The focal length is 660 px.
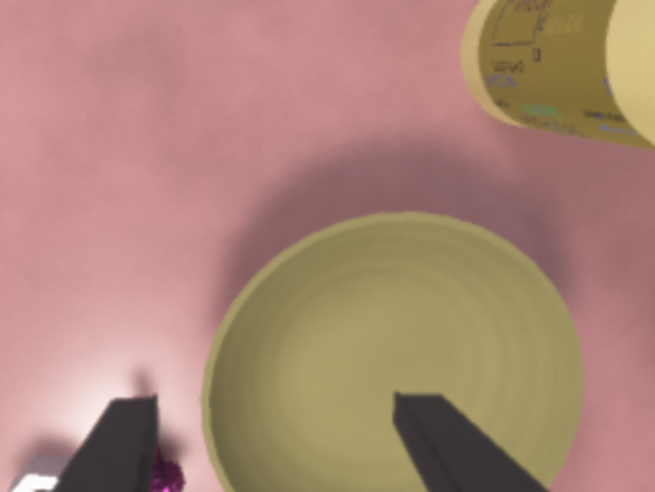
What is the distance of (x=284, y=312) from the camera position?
248mm

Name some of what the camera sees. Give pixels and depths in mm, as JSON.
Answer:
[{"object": "bowl", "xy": [342, 370], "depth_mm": 262}, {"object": "nut", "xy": [31, 477], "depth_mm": 238}]

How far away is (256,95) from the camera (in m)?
0.23

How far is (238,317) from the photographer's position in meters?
0.23

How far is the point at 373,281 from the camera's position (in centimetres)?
25.5

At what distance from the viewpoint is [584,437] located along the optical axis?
0.29m

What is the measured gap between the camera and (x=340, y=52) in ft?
0.77

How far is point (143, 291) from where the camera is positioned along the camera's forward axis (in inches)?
9.54

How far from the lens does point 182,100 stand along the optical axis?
22.7 cm
